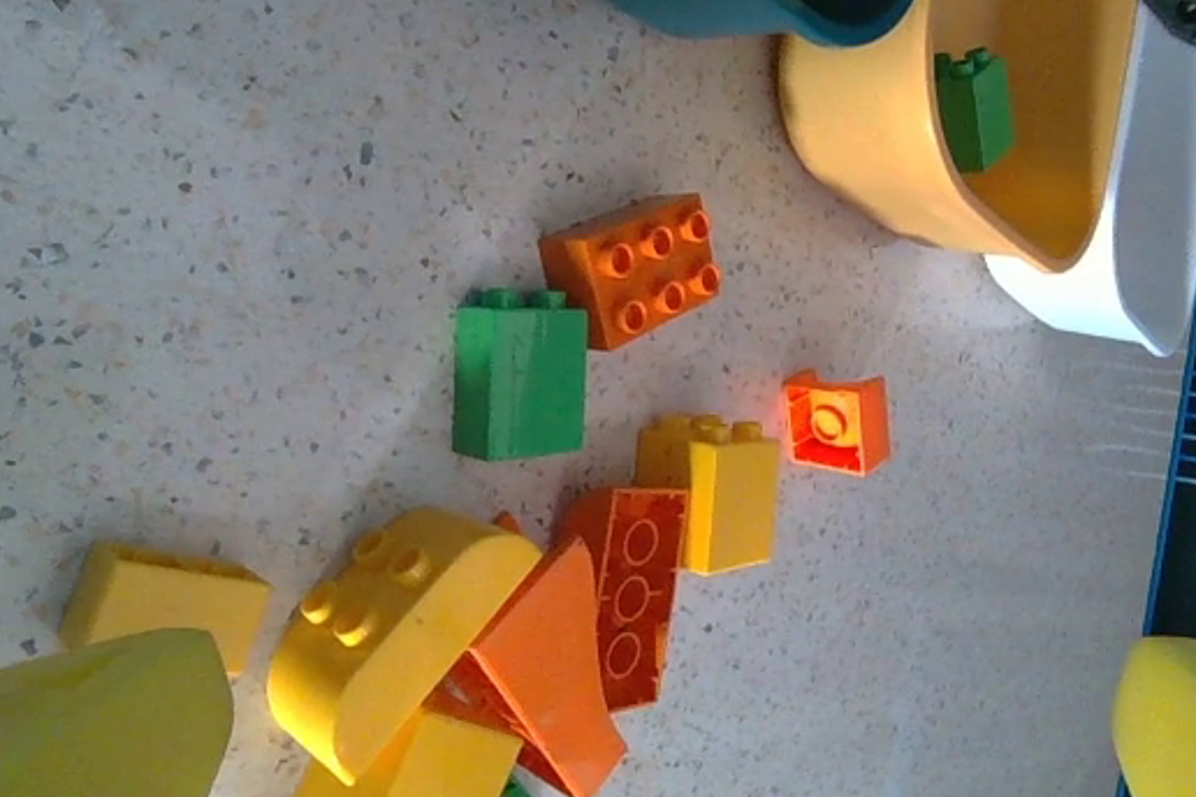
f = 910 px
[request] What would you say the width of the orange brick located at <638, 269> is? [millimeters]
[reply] approximately 33 mm
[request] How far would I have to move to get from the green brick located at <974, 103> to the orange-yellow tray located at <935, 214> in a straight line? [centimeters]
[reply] approximately 7.1 cm
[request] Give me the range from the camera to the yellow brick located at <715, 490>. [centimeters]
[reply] approximately 26.0 cm
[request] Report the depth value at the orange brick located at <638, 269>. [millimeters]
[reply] approximately 247 mm
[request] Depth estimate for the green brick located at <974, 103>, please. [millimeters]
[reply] approximately 350 mm
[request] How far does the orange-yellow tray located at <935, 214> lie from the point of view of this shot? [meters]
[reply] approximately 0.308 m
